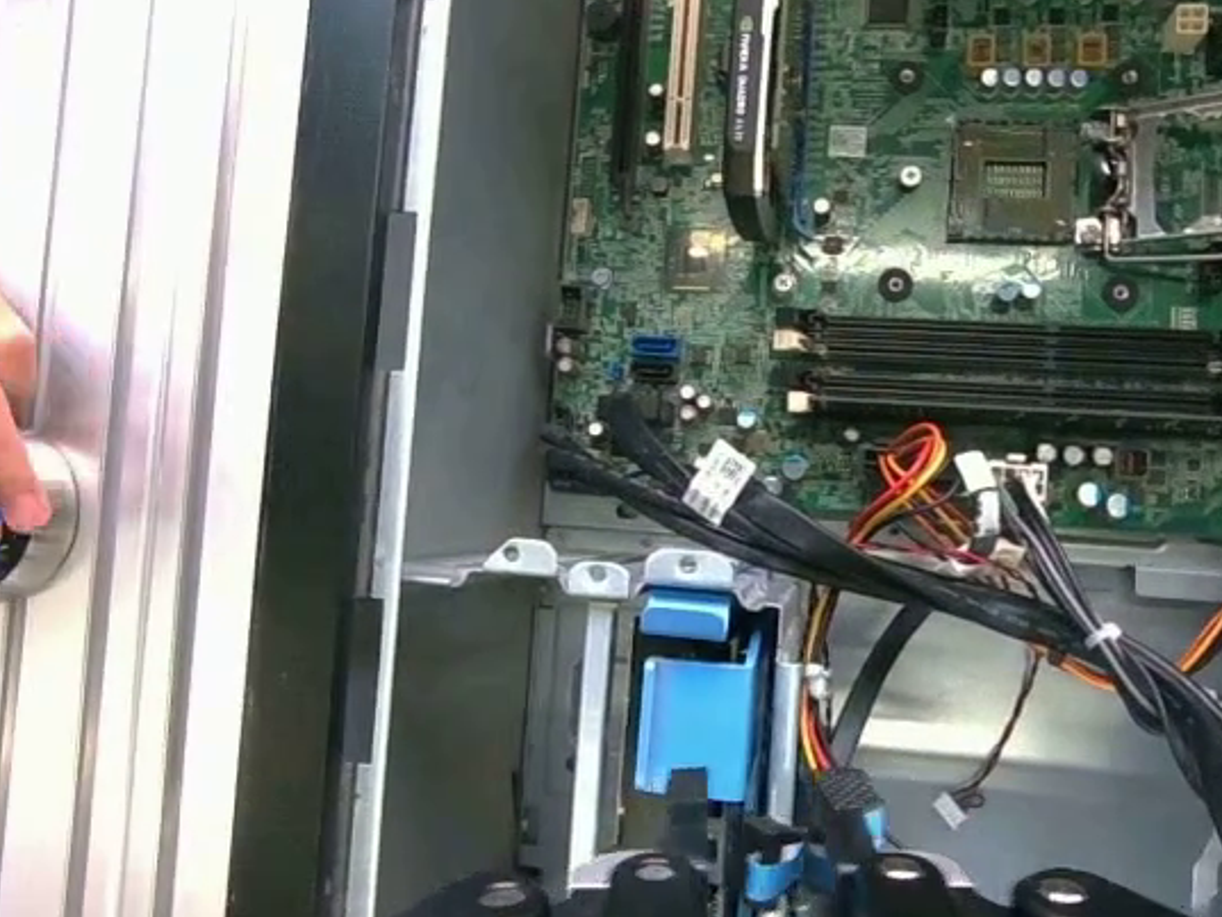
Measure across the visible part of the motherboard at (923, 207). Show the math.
Actual span ~ 21.7 cm
Edge pixels: (572, 189), (1204, 223)
Span in the image = sqrt((1204 - 572)**2 + (223 - 189)**2) = 633 px
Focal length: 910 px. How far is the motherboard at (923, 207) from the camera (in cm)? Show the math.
Depth = focal length * actual span / span in the image = 910 * 21.7 / 633 = 31.2 cm
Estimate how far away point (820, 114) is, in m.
0.322
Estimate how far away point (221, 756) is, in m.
0.361
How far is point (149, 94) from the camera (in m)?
0.380
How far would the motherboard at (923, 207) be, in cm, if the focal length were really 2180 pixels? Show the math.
Depth = focal length * actual span / span in the image = 2180 * 21.7 / 633 = 74.7 cm
